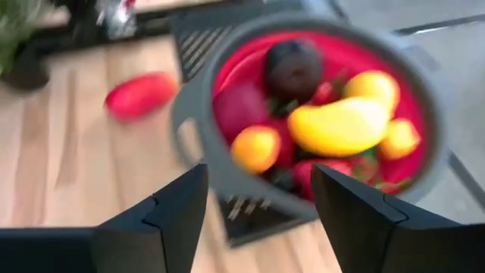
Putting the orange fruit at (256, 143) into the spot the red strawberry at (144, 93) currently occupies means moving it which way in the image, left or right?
left
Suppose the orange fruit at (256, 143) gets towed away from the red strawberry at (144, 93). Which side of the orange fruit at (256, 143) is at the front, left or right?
right
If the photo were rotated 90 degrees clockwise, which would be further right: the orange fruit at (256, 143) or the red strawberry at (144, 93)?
the red strawberry
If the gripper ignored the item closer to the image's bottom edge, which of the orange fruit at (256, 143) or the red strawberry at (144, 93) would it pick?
the red strawberry
